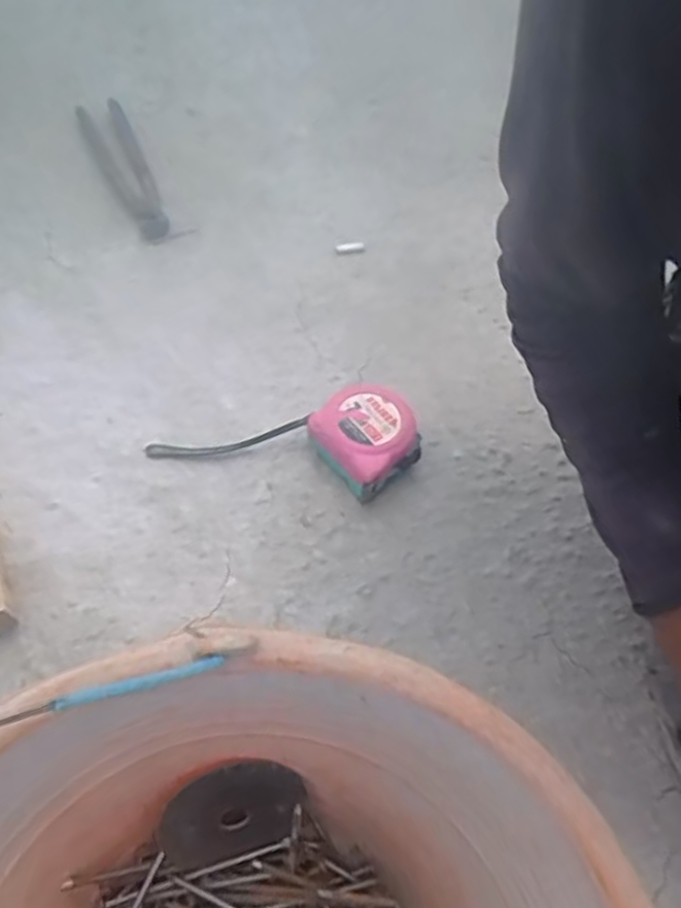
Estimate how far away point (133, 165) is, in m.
0.78
